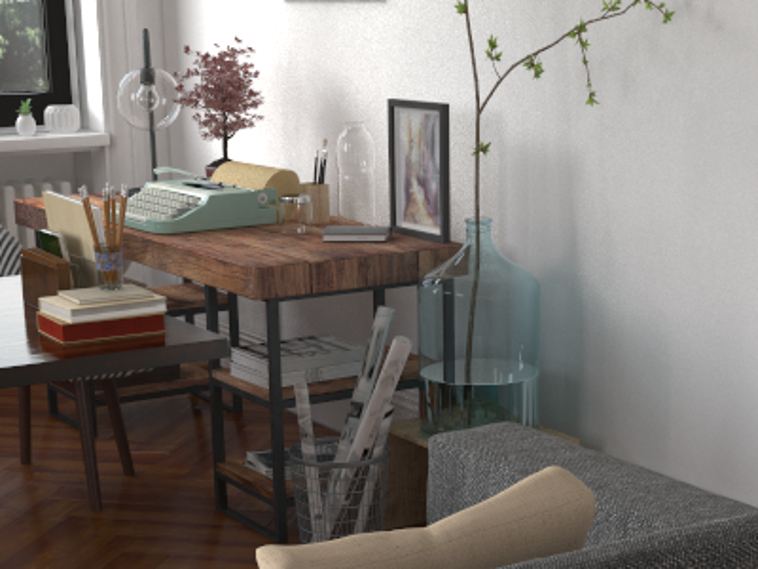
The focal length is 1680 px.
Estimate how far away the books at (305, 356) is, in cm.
456.3
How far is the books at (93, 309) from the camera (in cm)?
340.4
